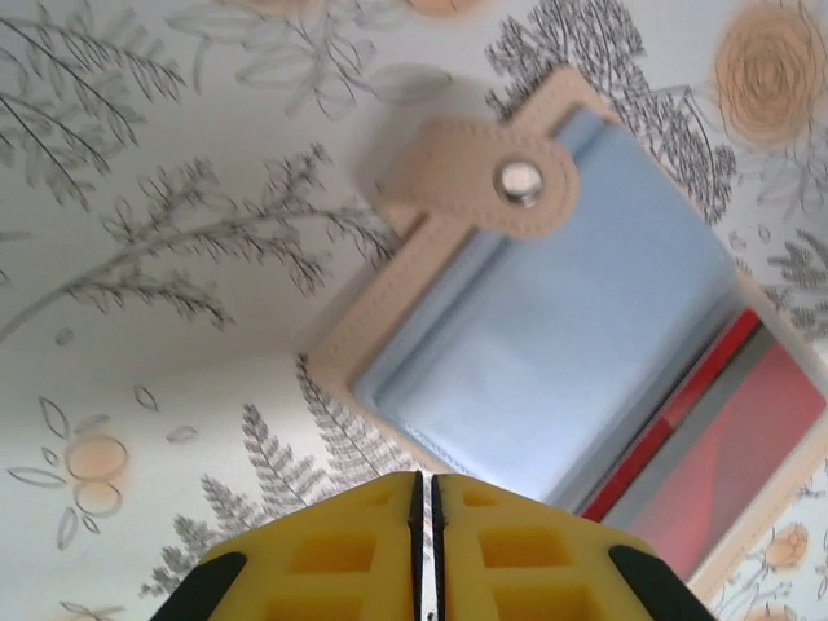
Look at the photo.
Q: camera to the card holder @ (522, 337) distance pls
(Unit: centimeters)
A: About 13 centimeters.
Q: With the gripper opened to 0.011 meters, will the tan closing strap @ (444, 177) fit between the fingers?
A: No.
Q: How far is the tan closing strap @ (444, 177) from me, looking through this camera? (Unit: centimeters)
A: About 11 centimeters.
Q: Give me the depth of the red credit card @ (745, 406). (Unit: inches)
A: About 6 inches.
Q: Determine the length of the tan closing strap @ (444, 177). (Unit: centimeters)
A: About 4 centimeters.
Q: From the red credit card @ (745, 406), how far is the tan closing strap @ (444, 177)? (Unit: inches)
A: About 5 inches.
